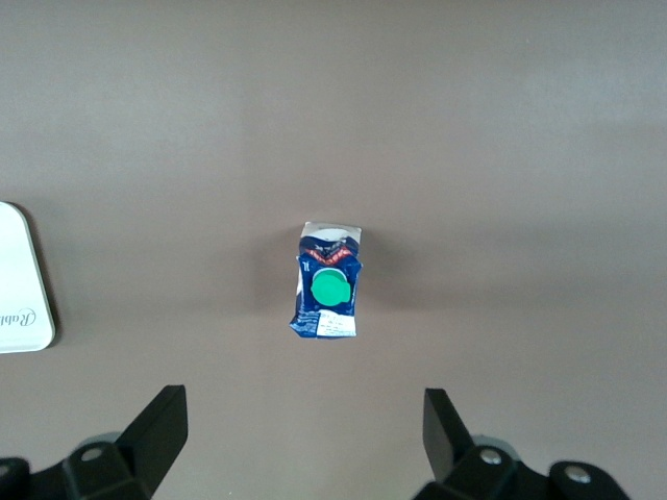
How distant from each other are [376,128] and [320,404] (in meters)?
0.404

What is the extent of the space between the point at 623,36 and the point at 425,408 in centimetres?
54.9

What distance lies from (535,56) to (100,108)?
1.791 feet

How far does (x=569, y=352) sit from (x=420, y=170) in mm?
340

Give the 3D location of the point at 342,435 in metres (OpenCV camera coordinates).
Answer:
(0.009, 0.283, 0.616)

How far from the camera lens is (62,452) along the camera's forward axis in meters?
0.637

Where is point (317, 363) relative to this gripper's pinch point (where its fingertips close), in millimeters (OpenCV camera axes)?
(-17, 103, 424)

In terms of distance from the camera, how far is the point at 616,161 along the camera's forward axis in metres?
0.509

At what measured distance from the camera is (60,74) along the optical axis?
50.4cm

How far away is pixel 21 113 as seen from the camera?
517 mm

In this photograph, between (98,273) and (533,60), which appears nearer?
(533,60)

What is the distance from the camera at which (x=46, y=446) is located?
2.085 ft

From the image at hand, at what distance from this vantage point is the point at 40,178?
537mm

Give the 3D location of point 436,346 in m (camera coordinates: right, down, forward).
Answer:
(0.143, 0.136, 0.576)

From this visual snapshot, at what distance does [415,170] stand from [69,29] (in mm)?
463

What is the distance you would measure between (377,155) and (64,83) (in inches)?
16.08

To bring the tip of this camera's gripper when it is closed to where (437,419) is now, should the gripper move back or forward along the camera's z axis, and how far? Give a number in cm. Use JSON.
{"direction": "back", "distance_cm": 3.6}

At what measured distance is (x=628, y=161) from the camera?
20.03 inches

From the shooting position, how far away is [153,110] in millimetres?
511

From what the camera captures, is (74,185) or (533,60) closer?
(533,60)

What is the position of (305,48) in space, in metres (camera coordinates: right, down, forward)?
(-0.037, -0.248, 0.489)

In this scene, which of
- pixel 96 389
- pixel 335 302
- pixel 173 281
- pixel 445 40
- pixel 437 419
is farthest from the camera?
pixel 96 389

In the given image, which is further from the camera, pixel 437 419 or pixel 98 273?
pixel 98 273

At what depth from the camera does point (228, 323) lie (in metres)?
0.577

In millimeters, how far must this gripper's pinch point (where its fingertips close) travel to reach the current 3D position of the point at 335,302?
195

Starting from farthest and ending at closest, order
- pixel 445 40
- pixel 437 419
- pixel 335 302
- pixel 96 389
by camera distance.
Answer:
pixel 96 389 → pixel 445 40 → pixel 335 302 → pixel 437 419

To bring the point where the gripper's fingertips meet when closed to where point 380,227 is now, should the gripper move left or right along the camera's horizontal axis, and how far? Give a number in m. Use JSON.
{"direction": "right", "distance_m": 0.070}
